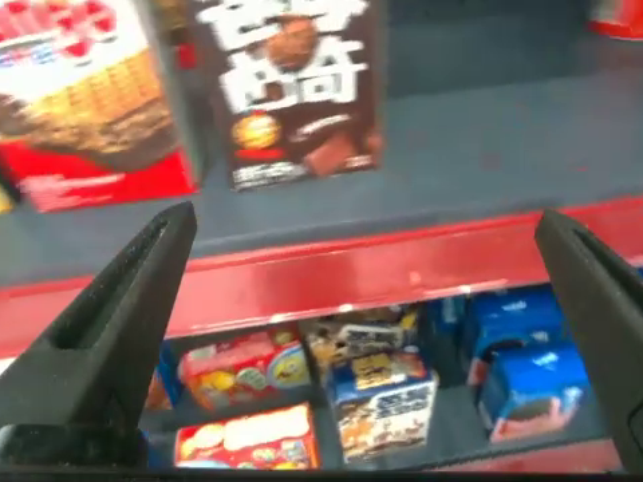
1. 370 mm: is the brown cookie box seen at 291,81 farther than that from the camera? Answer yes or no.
no
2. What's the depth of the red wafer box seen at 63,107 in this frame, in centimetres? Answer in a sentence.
The range from the camera to the red wafer box seen at 63,107 is 22.8 cm.
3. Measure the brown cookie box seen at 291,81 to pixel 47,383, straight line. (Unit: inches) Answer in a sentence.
The vector from the brown cookie box seen at 291,81 to pixel 47,383 has a length of 7.4 in.
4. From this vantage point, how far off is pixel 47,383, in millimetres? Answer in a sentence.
Looking through the camera, pixel 47,383 is about 72 mm away.
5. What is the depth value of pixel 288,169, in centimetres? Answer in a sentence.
Pixel 288,169 has a depth from the camera of 26.2 cm.
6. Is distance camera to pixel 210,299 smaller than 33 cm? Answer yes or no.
yes
